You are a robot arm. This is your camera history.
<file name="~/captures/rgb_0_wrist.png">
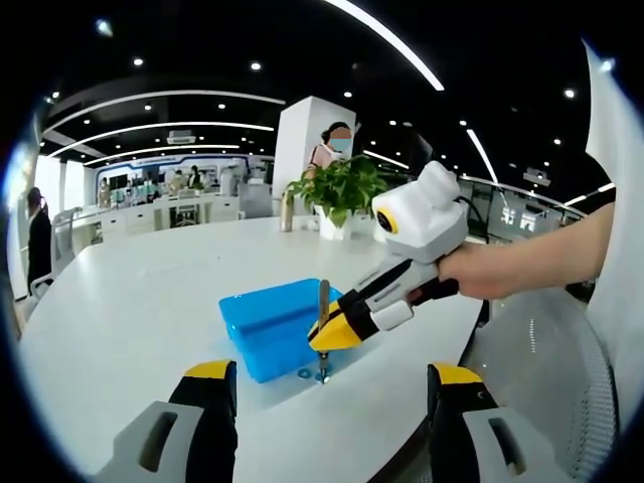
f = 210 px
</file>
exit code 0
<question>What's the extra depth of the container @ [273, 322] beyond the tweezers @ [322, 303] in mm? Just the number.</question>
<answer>107</answer>
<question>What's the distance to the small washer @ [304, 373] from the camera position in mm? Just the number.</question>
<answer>224</answer>
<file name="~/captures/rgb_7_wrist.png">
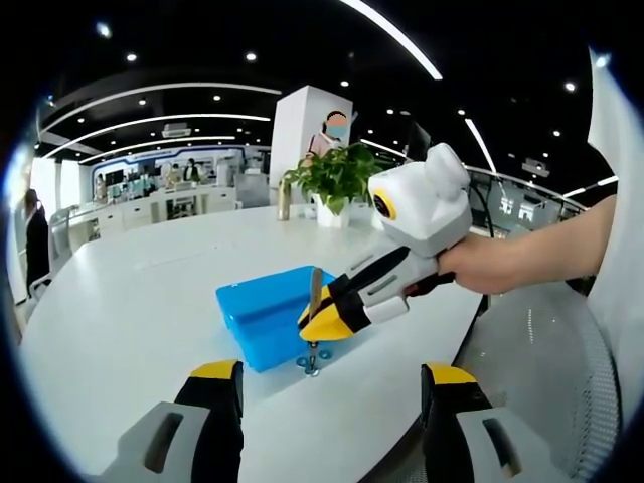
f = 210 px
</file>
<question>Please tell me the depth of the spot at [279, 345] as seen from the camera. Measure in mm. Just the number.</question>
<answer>204</answer>
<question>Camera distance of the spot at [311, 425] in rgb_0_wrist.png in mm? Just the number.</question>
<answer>160</answer>
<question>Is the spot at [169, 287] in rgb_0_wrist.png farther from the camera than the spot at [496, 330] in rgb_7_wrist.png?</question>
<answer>yes</answer>
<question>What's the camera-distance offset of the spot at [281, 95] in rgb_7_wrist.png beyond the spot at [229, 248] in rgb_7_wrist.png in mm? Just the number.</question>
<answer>2172</answer>
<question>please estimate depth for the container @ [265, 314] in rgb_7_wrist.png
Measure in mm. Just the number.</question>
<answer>296</answer>
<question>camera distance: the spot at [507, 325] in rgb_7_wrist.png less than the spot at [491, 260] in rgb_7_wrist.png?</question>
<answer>no</answer>
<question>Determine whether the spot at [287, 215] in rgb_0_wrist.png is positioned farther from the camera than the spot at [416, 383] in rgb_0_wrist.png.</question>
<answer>yes</answer>
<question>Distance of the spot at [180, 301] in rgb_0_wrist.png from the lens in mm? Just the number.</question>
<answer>317</answer>
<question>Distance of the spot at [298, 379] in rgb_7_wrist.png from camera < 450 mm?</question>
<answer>yes</answer>
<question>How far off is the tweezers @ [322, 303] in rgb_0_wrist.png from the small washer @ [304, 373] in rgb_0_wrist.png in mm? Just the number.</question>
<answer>101</answer>
